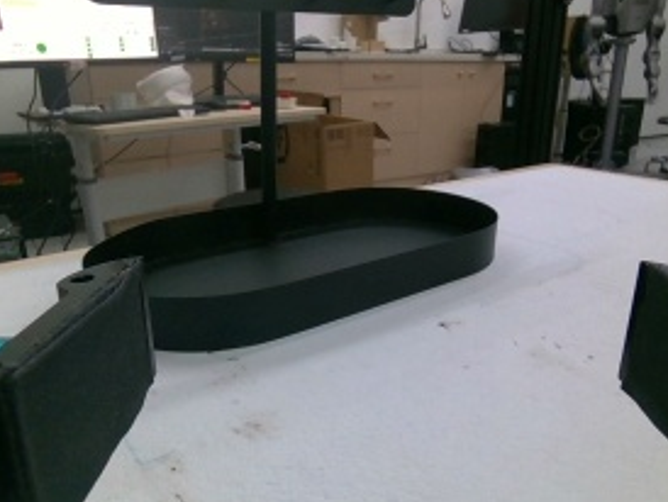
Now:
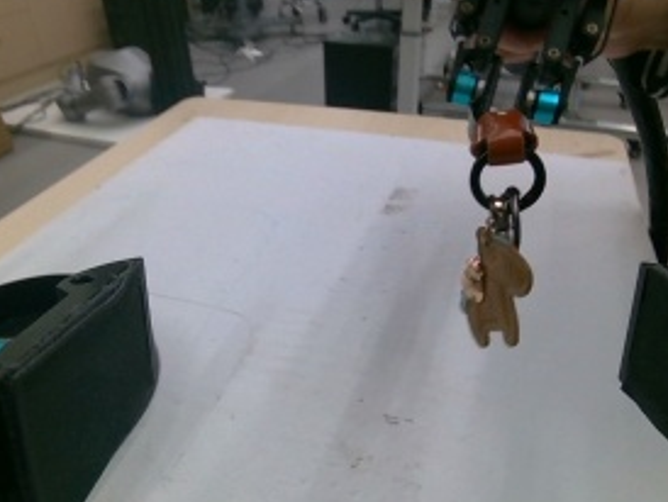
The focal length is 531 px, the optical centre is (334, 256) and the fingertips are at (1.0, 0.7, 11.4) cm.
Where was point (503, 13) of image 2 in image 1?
out of view
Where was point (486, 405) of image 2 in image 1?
out of view
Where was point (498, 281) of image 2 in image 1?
out of view
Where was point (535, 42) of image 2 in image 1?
out of view
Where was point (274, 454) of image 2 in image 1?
[585, 317]
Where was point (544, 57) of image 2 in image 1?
out of view
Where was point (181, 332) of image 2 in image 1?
[515, 249]
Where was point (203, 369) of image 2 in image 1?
[531, 268]
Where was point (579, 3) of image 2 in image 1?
out of view
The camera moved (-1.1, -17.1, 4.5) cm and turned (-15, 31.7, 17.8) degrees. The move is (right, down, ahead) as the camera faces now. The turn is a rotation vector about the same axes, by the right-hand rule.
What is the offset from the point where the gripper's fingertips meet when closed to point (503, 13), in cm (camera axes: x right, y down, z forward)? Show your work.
In image 1: out of view, so can't triangulate
Depth by eye ≈ 26.6 cm
Right of the camera = (x - centre x) · depth / focal length = (503 - 334) · 26.6 / 531 = 8.5 cm
Down from the camera = (y - centre y) · depth / focal length = (13 - 256) · 26.6 / 531 = -12.2 cm
Offset = (right, down, depth) - fingertips = (8.5, -12.2, 26.6) - (1.0, 0.7, 11.4) = (7.5, -12.9, 15.2) cm
Would closing now pinch that exact spot? no
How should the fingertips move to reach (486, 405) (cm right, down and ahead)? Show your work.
In image 1: out of view, so can't triangulate
Depth by eye ≈ 30.1 cm
Right of the camera = (x - centre x) · depth / focal length = (486 - 334) · 30.1 / 531 = 8.6 cm
Down from the camera = (y - centre y) · depth / focal length = (405 - 256) · 30.1 / 531 = 8.4 cm
Offset = (right, down, depth) - fingertips = (8.6, 8.4, 30.1) - (1.0, 0.7, 11.4) = (7.6, 7.7, 18.7) cm
Would closing now pinch that exact spot? no
